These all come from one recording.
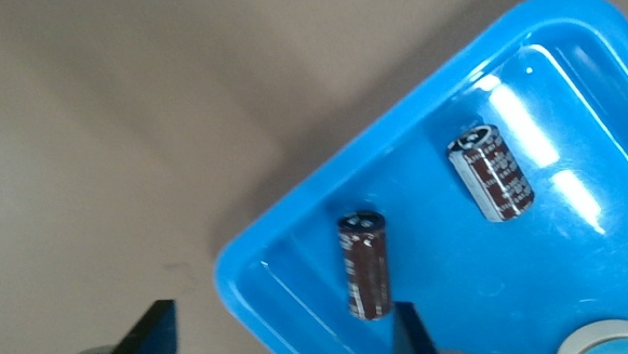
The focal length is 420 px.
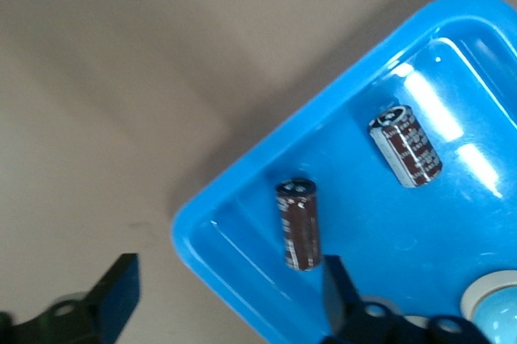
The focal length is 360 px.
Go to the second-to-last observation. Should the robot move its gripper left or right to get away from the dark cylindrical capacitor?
left

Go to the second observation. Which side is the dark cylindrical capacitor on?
right

